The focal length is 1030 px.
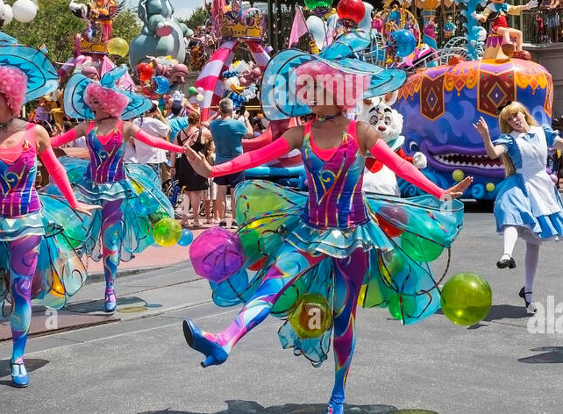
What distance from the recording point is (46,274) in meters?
6.65

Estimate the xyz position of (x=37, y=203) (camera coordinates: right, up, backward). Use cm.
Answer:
(-155, 3, -662)

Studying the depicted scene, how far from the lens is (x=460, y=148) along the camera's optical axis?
16.5 meters

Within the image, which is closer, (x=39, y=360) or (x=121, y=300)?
(x=39, y=360)

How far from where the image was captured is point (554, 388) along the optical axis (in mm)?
6109

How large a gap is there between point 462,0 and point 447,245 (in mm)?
12727

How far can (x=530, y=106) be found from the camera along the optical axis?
15.3 m

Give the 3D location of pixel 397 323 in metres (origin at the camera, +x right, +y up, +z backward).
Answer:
(0.91, -0.90, -8.09)

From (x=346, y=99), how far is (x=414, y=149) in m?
11.9

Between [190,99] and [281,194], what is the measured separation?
39.0 feet

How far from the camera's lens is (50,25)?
191ft

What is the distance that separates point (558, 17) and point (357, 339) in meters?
20.4

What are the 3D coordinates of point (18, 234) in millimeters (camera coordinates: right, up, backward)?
(-1615, -167, -6426)

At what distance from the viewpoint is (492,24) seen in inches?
657

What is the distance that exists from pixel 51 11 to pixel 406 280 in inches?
2269

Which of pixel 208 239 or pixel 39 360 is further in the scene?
pixel 39 360

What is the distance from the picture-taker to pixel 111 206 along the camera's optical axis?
28.8ft

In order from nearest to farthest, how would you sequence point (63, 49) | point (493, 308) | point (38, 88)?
1. point (38, 88)
2. point (493, 308)
3. point (63, 49)

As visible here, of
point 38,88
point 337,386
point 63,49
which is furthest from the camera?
point 63,49

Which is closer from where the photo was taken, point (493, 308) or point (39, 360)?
point (39, 360)

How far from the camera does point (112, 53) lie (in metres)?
14.5

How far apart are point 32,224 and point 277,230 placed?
1.82 meters

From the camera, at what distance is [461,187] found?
554 centimetres
